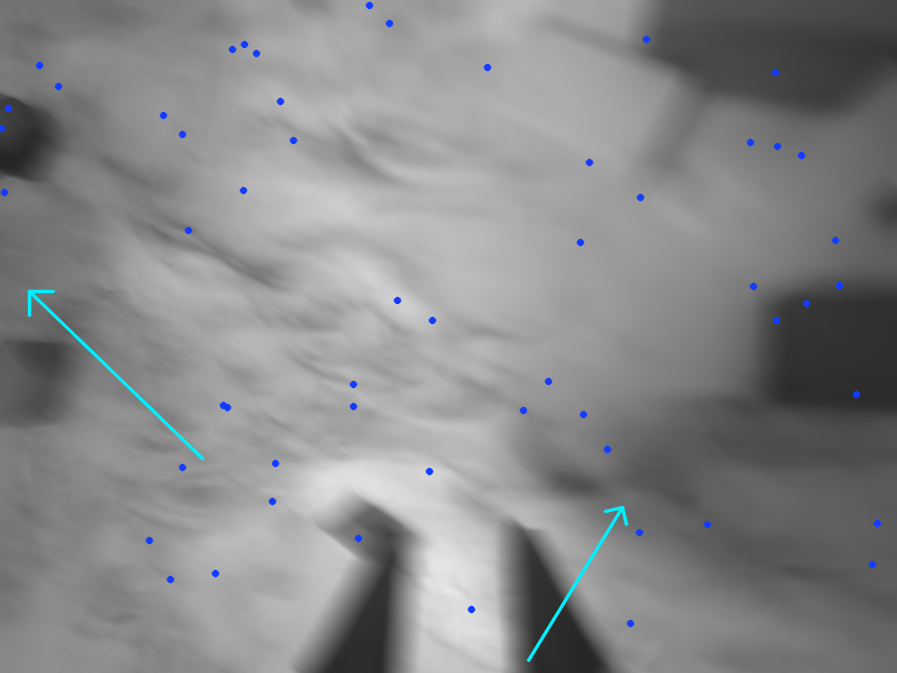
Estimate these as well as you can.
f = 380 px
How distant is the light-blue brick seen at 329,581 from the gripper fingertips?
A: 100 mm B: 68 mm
B

